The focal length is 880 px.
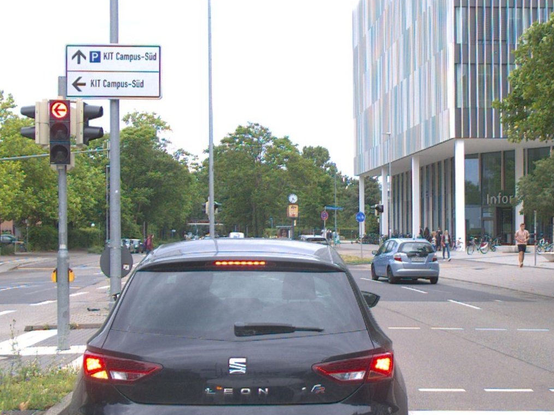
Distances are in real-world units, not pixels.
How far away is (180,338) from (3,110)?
2846 inches

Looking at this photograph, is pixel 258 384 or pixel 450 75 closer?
pixel 258 384

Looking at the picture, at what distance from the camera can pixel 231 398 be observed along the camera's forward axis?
3964mm

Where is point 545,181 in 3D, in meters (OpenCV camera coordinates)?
(15.41, -1.44, 50.60)

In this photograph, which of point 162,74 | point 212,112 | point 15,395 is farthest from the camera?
point 212,112

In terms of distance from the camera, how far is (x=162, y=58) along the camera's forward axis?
1614cm

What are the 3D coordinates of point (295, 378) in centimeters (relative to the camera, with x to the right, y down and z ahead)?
(8, 73, 397)

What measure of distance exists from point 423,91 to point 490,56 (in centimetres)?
859

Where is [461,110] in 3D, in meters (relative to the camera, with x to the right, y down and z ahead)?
(13.85, -6.97, 66.24)

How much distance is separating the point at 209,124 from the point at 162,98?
2640cm

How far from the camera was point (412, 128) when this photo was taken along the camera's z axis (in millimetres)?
78221

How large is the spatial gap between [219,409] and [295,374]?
38 cm

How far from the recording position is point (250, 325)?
4.26 meters

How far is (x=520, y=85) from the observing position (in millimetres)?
24715

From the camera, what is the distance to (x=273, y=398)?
4.02 m

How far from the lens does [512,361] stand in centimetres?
1058

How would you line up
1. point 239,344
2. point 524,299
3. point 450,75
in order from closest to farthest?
point 239,344 < point 524,299 < point 450,75

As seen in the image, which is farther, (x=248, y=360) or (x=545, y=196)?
(x=545, y=196)

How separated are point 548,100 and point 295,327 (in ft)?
62.3

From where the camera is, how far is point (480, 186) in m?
79.2

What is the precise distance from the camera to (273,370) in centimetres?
400

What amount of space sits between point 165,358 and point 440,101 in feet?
218
